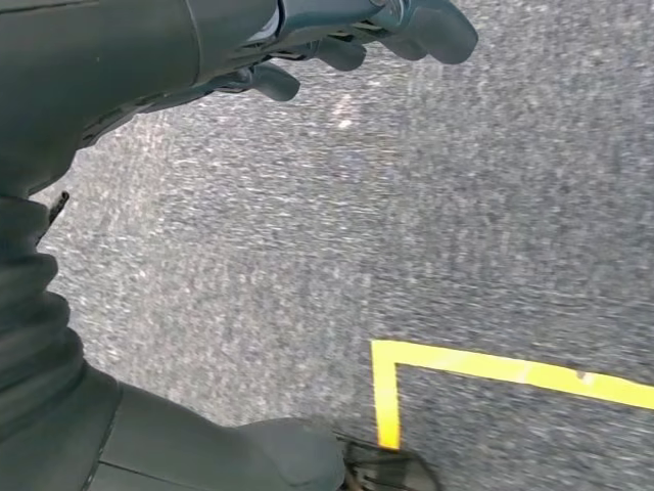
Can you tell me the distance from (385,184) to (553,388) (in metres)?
0.24

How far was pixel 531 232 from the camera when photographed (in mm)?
386

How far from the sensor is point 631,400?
338mm

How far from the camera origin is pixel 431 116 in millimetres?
440

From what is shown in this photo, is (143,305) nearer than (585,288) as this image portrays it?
No

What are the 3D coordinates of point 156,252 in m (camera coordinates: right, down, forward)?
(-0.202, 0.008, 0.528)

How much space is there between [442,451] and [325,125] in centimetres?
34.3

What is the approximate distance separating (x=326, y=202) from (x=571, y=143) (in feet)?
0.78

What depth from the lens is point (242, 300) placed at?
0.47 meters

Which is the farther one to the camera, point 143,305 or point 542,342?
point 143,305

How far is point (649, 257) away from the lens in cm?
35.0

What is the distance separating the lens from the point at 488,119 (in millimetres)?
419

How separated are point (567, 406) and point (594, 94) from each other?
0.900 feet

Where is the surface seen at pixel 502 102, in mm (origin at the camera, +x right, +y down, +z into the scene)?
(168, -137, 417)

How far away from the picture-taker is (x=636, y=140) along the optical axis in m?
0.37

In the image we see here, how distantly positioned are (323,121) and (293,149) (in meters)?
0.04

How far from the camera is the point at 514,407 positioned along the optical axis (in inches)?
14.43

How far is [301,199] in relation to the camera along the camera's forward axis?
1.550 ft

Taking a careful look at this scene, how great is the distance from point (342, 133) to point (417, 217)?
4.91 inches

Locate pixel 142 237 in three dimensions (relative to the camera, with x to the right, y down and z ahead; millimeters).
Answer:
(-223, -9, 540)
